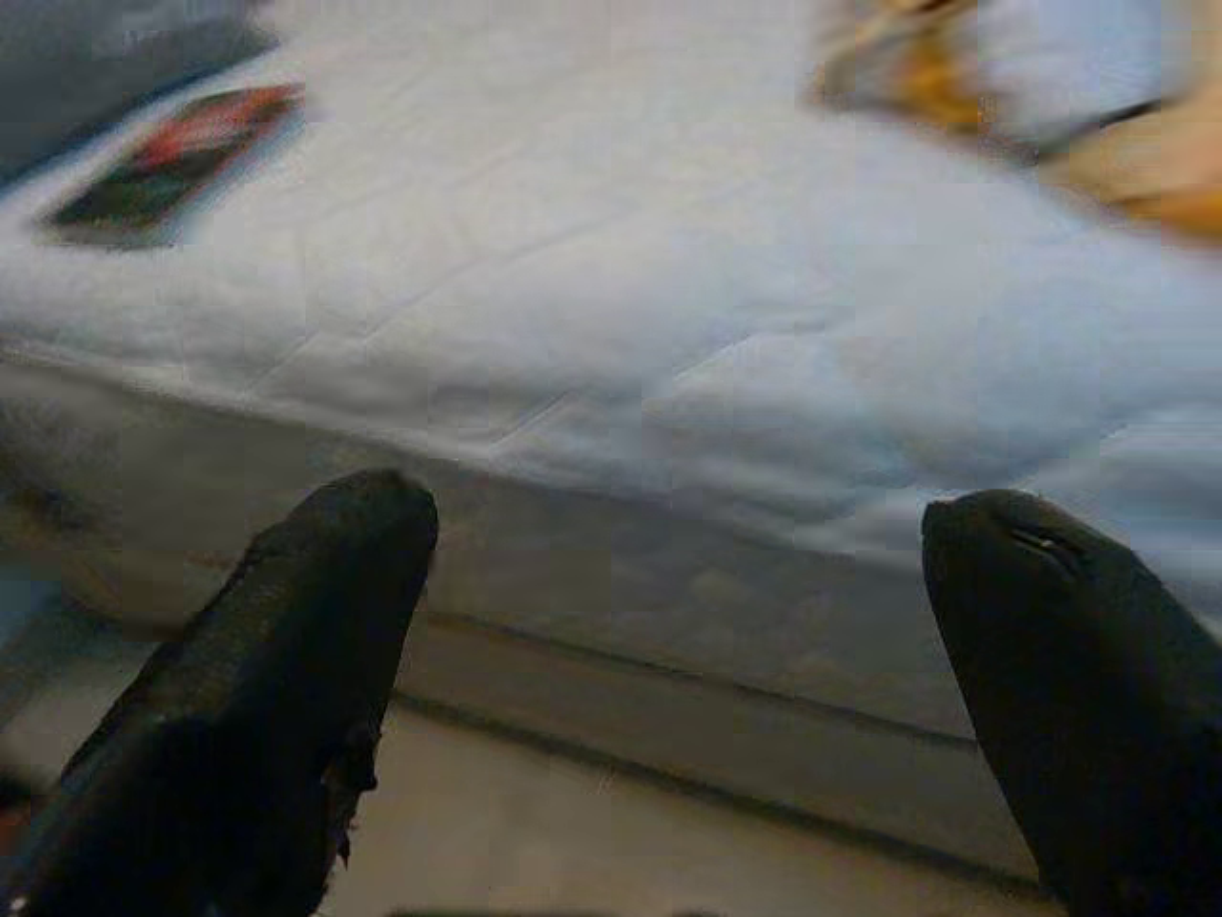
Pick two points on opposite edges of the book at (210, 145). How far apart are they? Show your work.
True size ≈ 21.4 cm
Opposite edges: (92, 243), (284, 85)
Apparent size = √((284 - 92)² + (243 - 85)²) = 249 px
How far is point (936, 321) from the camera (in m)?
0.38
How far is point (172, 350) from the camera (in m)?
0.57
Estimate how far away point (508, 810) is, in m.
0.83
